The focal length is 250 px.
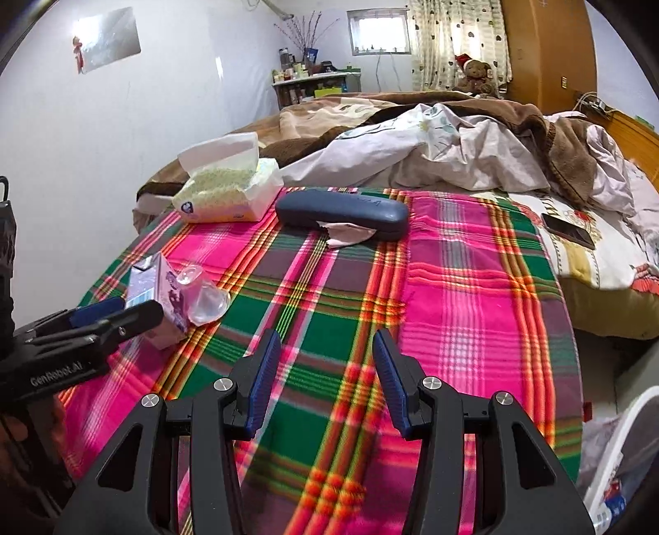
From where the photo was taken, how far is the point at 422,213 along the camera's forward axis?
0.26m

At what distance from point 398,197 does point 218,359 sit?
0.845 ft

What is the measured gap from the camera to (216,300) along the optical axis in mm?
205

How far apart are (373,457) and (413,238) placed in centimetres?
19.5

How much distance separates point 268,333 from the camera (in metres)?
0.11

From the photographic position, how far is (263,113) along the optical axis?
1.80 meters

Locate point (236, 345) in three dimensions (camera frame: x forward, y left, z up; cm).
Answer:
(18.2, 6.6, -5.4)

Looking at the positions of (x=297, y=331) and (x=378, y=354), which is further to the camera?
(x=297, y=331)

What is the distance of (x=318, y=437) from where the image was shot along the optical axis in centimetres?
12.8

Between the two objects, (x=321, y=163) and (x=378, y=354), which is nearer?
(x=378, y=354)

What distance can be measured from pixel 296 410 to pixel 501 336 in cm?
15.1

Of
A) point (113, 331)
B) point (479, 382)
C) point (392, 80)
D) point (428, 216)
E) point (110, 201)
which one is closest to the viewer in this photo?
point (113, 331)

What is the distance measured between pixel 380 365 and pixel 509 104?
33.56 inches

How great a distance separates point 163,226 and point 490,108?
0.82m

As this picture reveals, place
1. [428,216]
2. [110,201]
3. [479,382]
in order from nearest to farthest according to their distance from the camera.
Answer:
[479,382], [428,216], [110,201]

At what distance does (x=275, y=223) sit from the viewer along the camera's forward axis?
0.29 metres

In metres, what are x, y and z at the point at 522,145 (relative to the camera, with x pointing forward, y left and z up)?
(0.444, -0.517, 0.336)

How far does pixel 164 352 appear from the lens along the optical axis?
0.18 meters

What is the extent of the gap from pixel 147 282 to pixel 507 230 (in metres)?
0.36

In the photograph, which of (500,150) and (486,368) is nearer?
(486,368)

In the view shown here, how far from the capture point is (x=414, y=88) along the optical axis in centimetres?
173.6

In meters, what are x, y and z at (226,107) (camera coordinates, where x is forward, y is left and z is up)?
(1.432, 0.687, 1.192)

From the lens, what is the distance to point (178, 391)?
0.16m
